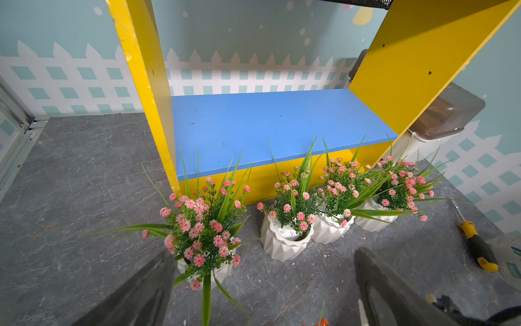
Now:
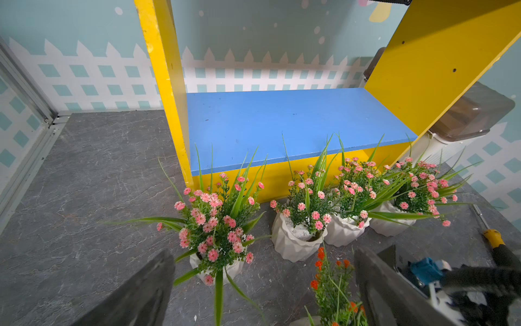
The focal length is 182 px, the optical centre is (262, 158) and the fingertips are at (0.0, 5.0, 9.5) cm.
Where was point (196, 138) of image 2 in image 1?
[181, 143]
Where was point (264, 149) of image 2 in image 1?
[250, 152]
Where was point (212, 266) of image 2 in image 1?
[199, 271]
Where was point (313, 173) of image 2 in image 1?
[299, 174]
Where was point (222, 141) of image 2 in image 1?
[208, 145]
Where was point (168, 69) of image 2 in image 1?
[148, 77]
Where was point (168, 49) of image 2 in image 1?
[149, 57]
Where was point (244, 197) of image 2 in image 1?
[230, 200]
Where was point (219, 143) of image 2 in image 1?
[205, 147]
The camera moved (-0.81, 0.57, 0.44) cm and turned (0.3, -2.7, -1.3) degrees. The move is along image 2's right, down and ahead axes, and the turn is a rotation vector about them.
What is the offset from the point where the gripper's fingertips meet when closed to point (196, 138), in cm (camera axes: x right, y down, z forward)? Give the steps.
Match in image 1: (181, 143)
Lens distortion: small
Without the rotation = (181, 143) rotated by (-0.3, 2.7, 1.3) degrees = (191, 143)
Disparity in x = 191 - 196 = -5 px, too small to triangulate
Depth by eye ≈ 31.0 cm
Right of the camera ≈ -11.3 cm
Down from the camera ≈ -3.1 cm
Offset = (right, down, depth) - fingertips = (-11.3, -3.1, 31.0) - (0.0, 5.0, 9.5) = (-11.3, -8.1, 21.5) cm
Between the fingers? no
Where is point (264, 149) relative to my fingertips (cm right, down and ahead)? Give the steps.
Match in image 1: (250, 152)
Lens distortion: small
Without the rotation = (250, 152) rotated by (-0.3, 2.7, 1.3) degrees = (259, 153)
Disparity in x = 259 - 264 = -5 px, too small to triangulate
Depth by eye ≈ 31.8 cm
Right of the camera ≈ 0.4 cm
Down from the camera ≈ -1.4 cm
Offset = (right, down, depth) - fingertips = (0.4, -1.4, 31.8) - (0.0, 5.0, 9.5) = (0.4, -6.4, 22.3) cm
Between the fingers? no
